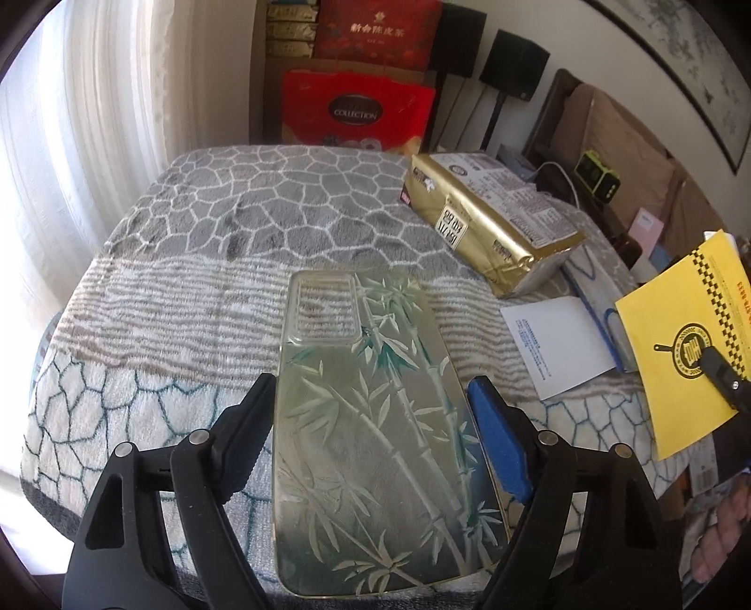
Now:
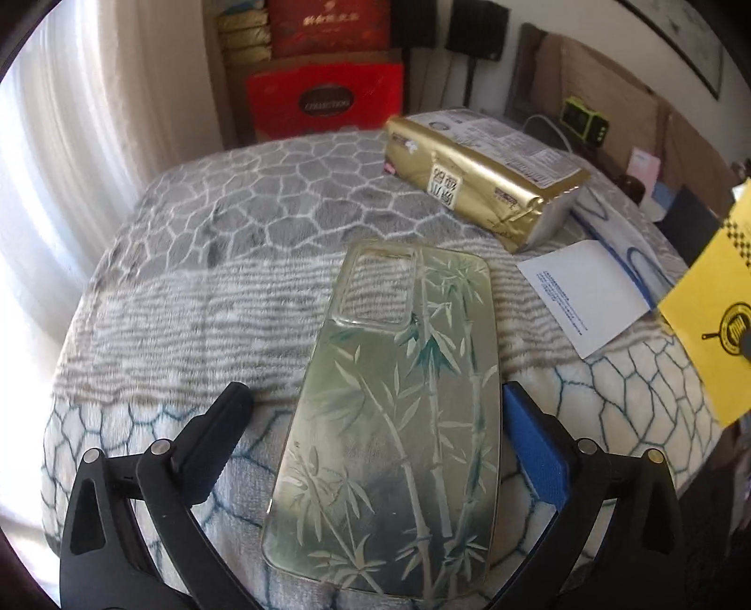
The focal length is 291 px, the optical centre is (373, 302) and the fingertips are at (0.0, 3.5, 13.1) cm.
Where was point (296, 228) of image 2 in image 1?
[313, 239]
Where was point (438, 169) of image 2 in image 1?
[448, 210]
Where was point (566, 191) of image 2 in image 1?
[558, 252]
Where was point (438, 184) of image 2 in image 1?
[446, 224]
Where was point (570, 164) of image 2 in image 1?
[568, 226]
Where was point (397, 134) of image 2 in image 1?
[418, 170]
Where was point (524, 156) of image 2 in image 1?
[528, 213]
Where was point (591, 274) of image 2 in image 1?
[566, 328]
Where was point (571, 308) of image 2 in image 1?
[540, 355]
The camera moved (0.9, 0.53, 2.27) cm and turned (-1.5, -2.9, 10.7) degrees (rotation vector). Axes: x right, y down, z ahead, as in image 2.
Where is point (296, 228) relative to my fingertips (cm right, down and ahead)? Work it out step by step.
In image 1: (313, 239)
Lens distortion: small
Corrected for the turn = (313, 239) rotated by (1.5, 2.9, -10.7) degrees = (317, 243)
Shift in x = 317 - 296 = 21 px
Pixels from centre = 317 - 373 = -56 px
Depth = (focal length * move right - pixels from centre * move ahead) / shift = (291 * 0.9 - (-56) * 2.27) / 21 = (261.9 - (-127.12)) / 21 = 389.02 / 21 = 18.5 cm
Right of the camera: about -5.1 cm
Down from the camera: about -5.0 cm
Offset = (right, down, depth) - fingertips = (-5.1, -5.0, 18.5) - (0.0, 3.5, 13.1) = (-5.1, -8.5, 5.4) cm
Between the fingers? no
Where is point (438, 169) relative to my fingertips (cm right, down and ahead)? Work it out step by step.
In image 1: (448, 210)
Lens distortion: too large to triangulate
Depth by eye: about 17.5 cm
Right of the camera: about 4.3 cm
Down from the camera: about -8.9 cm
Offset = (right, down, depth) - fingertips = (4.3, -8.9, 17.5) - (0.0, 3.5, 13.1) = (4.3, -12.4, 4.4) cm
Between the fingers? no
